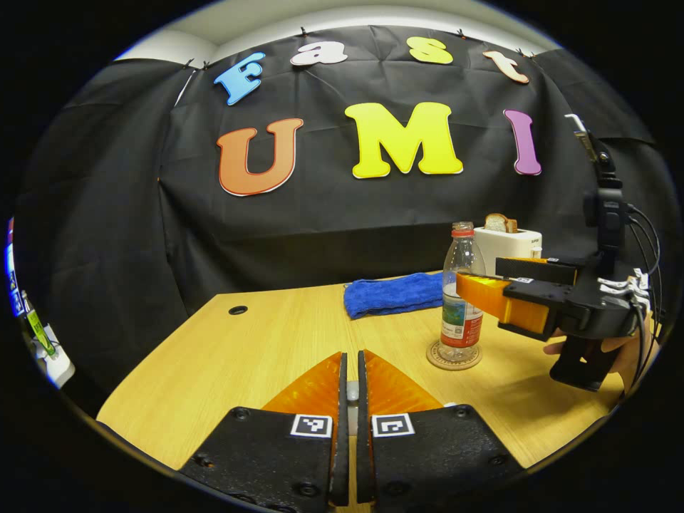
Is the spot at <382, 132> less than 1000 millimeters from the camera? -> Yes
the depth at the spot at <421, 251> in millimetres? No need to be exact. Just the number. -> 651
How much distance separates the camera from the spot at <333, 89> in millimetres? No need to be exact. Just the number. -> 566
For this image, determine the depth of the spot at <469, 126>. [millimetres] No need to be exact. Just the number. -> 534
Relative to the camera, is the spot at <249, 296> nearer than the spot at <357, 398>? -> No
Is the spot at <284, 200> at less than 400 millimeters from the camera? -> No
